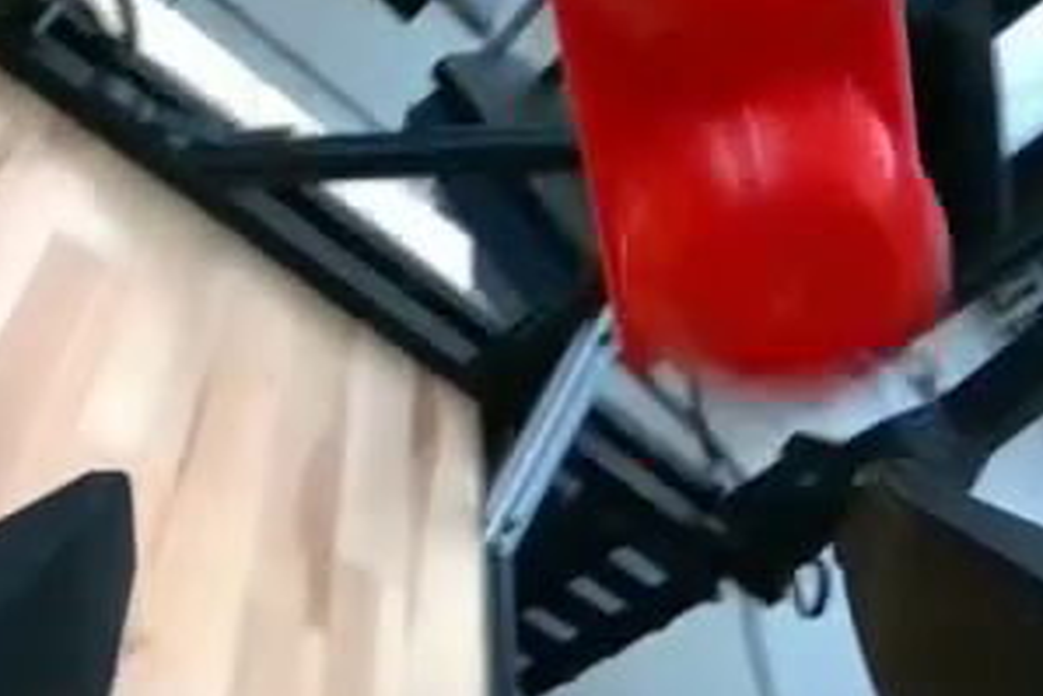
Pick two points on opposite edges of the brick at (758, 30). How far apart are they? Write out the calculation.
Actual span ≈ 2.6 cm
Opposite edges: (568, 70), (904, 1)
Apparent span = √((904 − 568)² + (70 − 1)²) = 343 px
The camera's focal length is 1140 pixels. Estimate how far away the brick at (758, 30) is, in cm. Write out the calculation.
Distance from the camera = focal length × actual span ÷ apparent span = 1140 × 2.6 ÷ 343 = 8.6 cm
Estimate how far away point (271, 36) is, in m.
2.560
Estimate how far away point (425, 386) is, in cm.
66.9
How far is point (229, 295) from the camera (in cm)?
58.9
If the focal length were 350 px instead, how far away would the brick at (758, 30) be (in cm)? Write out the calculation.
Distance from the camera = focal length × actual span ÷ apparent span = 350 × 2.6 ÷ 343 = 2.7 cm
